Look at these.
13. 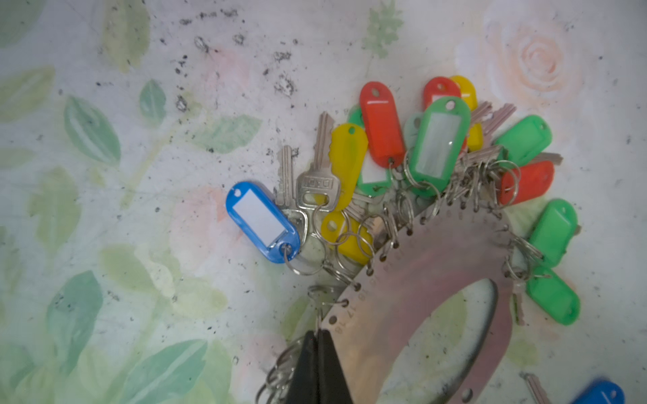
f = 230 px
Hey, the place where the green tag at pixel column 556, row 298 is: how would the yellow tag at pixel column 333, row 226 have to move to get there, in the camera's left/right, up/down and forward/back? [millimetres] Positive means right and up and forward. [+147, -44, +17]
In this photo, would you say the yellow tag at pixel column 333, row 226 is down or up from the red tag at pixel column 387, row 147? down
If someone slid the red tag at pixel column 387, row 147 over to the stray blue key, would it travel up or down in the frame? down
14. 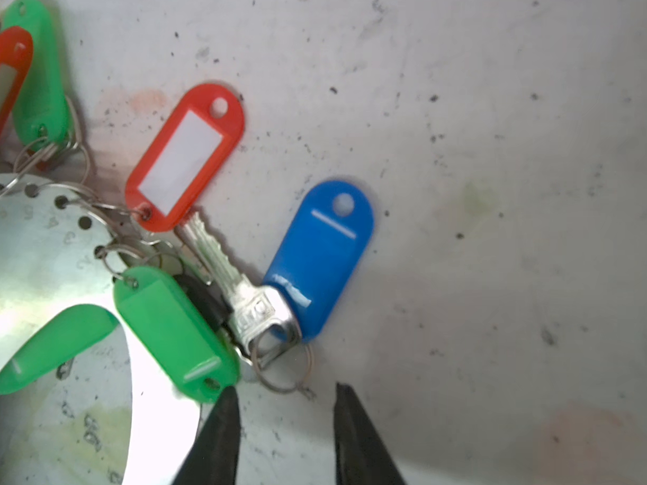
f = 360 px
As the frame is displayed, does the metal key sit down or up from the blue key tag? down
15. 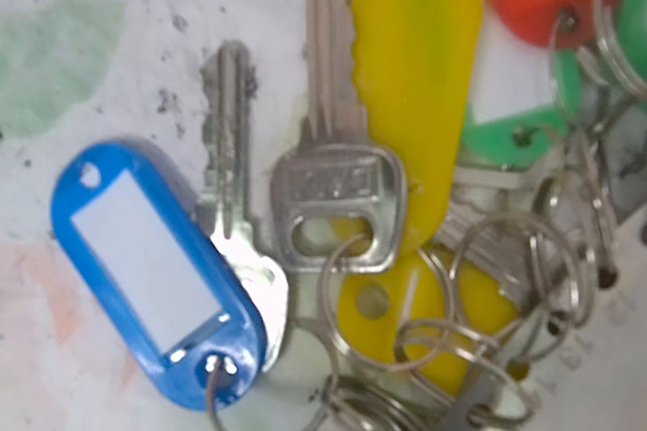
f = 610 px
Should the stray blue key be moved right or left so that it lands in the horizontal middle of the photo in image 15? right
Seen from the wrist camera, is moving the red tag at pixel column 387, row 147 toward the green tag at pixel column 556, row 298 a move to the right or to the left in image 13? right
